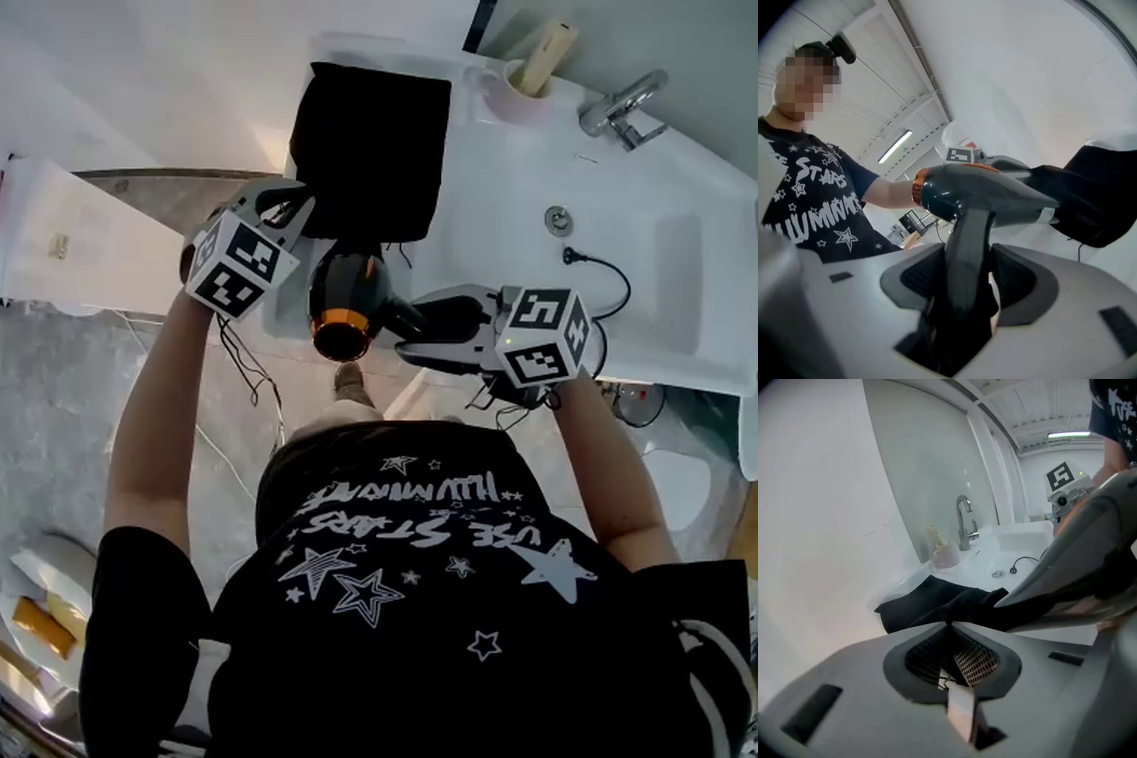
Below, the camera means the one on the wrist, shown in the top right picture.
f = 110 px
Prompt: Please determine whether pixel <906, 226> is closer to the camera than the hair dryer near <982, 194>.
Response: no

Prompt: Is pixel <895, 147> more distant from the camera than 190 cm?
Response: yes

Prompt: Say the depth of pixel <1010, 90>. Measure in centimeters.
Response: I'd estimate 42.4 cm.

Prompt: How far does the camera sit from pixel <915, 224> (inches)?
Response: Approximately 145.5 in.

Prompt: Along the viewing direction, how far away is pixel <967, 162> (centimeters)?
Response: The camera is 22.0 cm from pixel <967, 162>.

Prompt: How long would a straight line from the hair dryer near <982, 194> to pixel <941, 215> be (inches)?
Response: roughly 2.0 in

